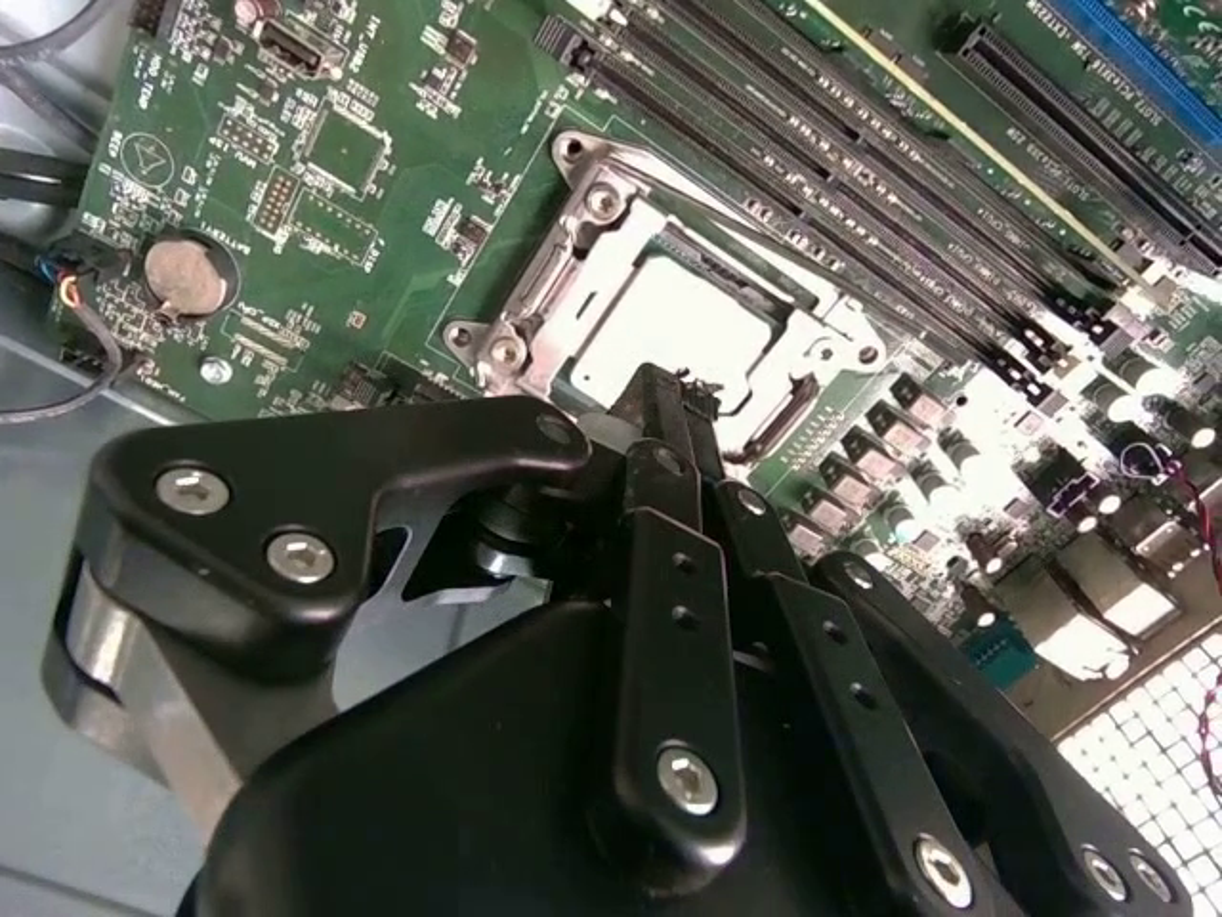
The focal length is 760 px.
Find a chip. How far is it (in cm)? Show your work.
Position in the image: (674, 323)
Opposite edges: (610, 312), (740, 399)
Apparent size = √((740 - 610)² + (399 - 312)²) = 156 px
True size ≈ 4.2 cm
Distance = focal length · true size / apparent size = 760 · 4.2 / 156 = 20.5 cm
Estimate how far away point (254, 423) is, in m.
0.09
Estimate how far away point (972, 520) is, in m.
0.23
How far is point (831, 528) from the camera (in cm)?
22.9
